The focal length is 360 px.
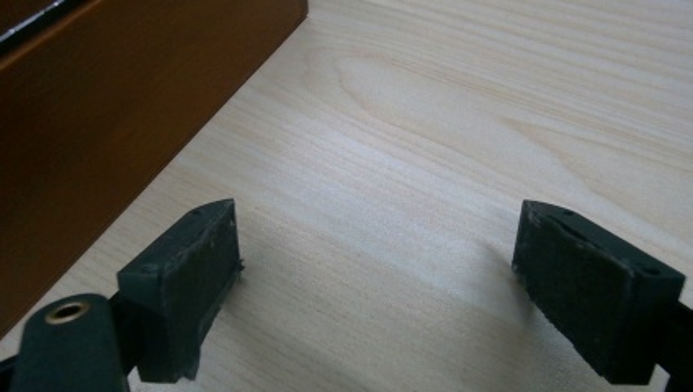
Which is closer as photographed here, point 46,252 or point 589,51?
point 46,252

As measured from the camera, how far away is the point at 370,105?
0.438 ft

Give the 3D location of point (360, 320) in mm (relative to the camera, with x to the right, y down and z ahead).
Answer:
(4, 34, 96)

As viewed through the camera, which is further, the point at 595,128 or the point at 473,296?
the point at 595,128

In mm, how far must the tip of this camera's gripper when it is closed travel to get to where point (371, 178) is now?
13

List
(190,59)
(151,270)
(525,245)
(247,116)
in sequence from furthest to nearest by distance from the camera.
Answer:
(247,116) > (190,59) > (525,245) > (151,270)

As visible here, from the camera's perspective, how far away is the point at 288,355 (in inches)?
3.60

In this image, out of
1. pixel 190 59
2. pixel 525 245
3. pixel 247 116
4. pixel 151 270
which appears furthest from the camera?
pixel 247 116

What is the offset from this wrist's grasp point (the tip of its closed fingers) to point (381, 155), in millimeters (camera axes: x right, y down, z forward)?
(3, -20, 10)

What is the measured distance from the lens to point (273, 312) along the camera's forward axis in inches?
3.81

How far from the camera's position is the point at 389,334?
9.4 centimetres

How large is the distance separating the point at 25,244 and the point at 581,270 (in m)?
0.128

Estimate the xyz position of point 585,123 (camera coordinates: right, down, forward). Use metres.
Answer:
(0.087, -0.026, 0.128)

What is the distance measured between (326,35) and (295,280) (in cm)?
10.7

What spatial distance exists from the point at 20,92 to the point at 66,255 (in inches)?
1.88

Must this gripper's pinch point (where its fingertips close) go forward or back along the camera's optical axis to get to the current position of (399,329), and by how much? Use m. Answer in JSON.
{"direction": "back", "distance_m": 0.018}

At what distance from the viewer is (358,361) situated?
9.1cm

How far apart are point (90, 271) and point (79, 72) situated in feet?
0.183

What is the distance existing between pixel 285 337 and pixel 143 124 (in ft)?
0.243

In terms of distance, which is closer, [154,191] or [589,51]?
[154,191]

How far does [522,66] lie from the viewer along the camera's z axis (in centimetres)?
14.4

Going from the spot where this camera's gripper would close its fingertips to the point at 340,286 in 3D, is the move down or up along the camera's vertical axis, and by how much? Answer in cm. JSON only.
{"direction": "down", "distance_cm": 1.9}

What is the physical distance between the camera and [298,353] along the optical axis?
0.092 metres

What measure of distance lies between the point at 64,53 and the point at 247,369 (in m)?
0.085

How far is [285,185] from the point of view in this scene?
4.60 inches

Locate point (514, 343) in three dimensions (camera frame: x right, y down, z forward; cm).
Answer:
(4.4, 3.9, 9.2)

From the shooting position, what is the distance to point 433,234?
4.24 inches
